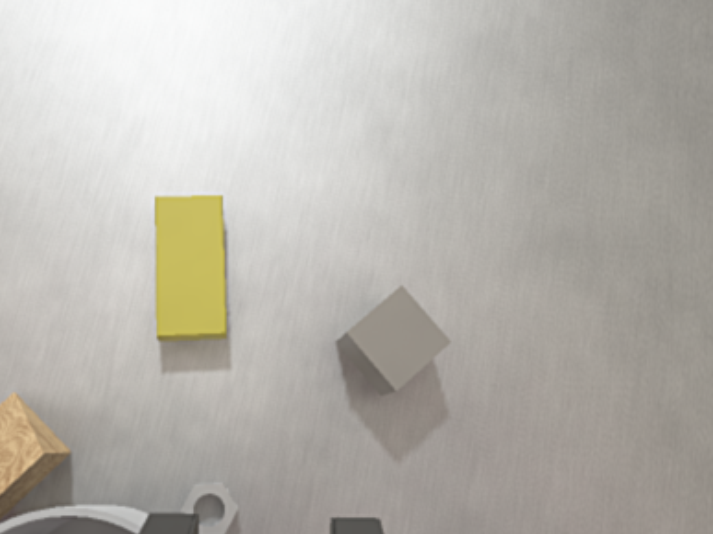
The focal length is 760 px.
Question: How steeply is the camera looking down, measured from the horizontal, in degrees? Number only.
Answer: 73

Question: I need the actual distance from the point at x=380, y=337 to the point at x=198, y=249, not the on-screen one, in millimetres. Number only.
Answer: 83

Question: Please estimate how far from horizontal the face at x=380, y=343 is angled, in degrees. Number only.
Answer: 0

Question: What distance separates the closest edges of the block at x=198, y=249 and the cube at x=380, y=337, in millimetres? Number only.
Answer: 46

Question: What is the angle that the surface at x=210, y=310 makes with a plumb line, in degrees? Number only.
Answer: 90

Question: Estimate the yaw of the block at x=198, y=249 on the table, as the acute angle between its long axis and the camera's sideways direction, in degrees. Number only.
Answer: 86

